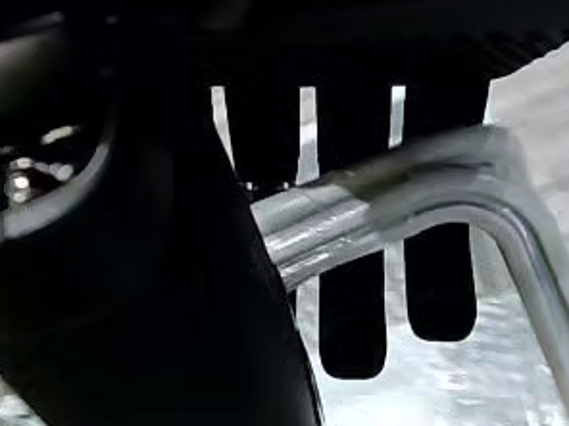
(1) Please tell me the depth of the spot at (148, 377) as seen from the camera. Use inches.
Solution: 2.5 inches
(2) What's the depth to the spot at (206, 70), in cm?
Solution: 6.4 centimetres
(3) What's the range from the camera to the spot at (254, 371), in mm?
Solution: 67 millimetres
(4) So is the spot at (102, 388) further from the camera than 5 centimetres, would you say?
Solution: Yep
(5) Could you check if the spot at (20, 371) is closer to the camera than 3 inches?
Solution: Yep
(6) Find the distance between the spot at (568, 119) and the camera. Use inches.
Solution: 41.3 inches
